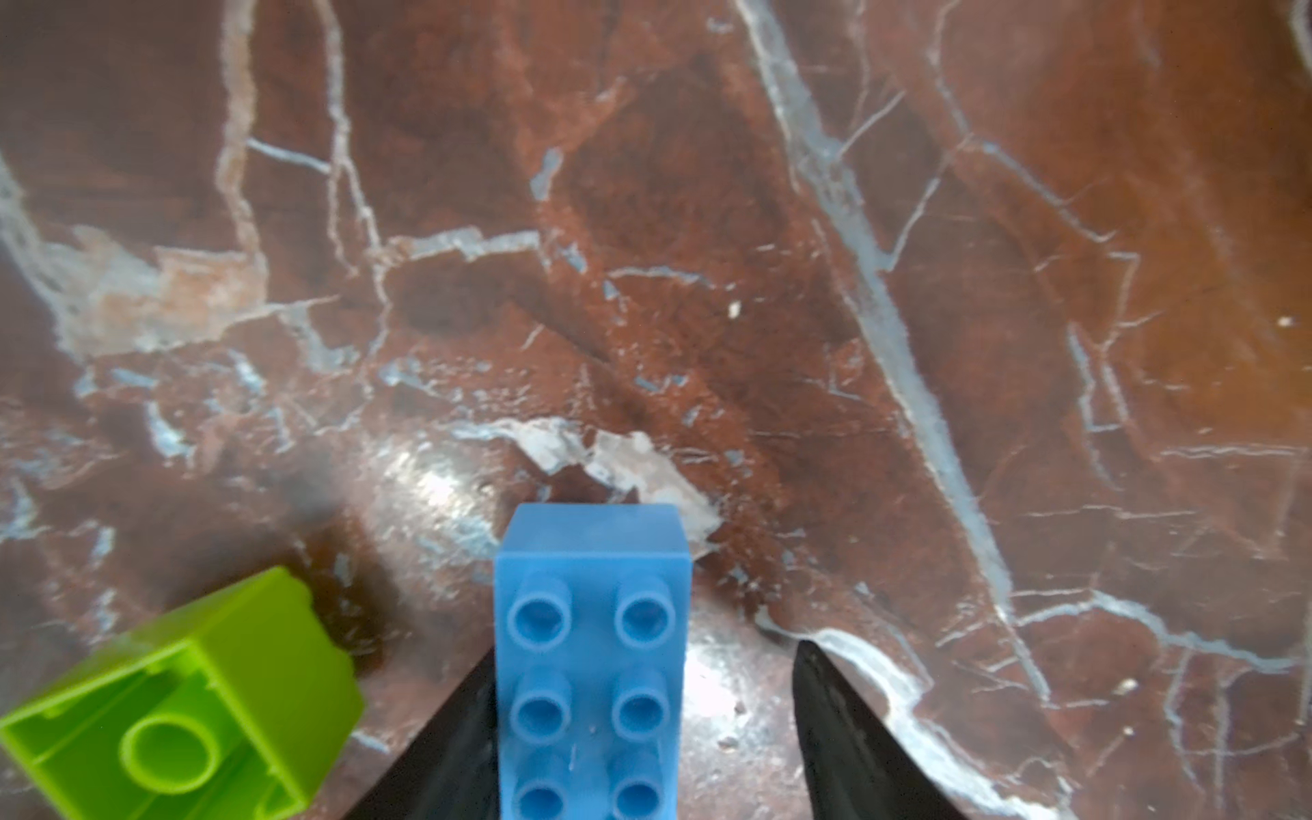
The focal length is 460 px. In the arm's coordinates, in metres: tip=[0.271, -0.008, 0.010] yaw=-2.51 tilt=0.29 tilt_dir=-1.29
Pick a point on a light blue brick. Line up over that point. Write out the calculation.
Light blue brick: at (593, 661)
Going straight down, the gripper lands at: (650, 674)
Gap right in the picture ≈ -0.011 m
Gap up in the picture ≈ 0.018 m
Picture right, in the arm's axes = (cos(yaw), sin(yaw)) = (cos(-2.51), sin(-2.51)) = (-0.807, -0.590)
Picture up, in the arm's axes = (-sin(yaw), cos(yaw)) = (0.590, -0.807)
Move = gap right × picture right + gap up × picture up = -0.011 × (-0.807, -0.590) + 0.018 × (0.590, -0.807) = (0.019, -0.008) m
New position = tip + move = (0.271, -0.008) + (0.019, -0.008) = (0.290, -0.016) m
Distance to move = √(0.019² + (-0.008)²) = 0.021 m
Lined up before the move (within 0.02 m)? 0.021 ≥ 0.02, so no
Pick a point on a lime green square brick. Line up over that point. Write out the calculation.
Lime green square brick: at (192, 711)
Going straight down, the gripper lands at: (650, 674)
Gap right in the picture ≈ -0.072 m
Gap up in the picture ≈ 0.012 m (measured in the arm's xy plane; from this camera angle, the point appears below the landing spot)
Picture right, in the arm's axes = (cos(yaw), sin(yaw)) = (cos(-2.51), sin(-2.51)) = (-0.807, -0.590)
Picture up, in the arm's axes = (-sin(yaw), cos(yaw)) = (0.590, -0.807)
Move = gap right × picture right + gap up × picture up = -0.072 × (-0.807, -0.590) + 0.012 × (0.590, -0.807) = (0.065, 0.033) m
New position = tip + move = (0.271, -0.008) + (0.065, 0.033) = (0.336, 0.025) m
Distance to move = √(0.065² + 0.033²) = 0.073 m
Lined up before the move (within 0.02 m)? 0.073 ≥ 0.02, so no
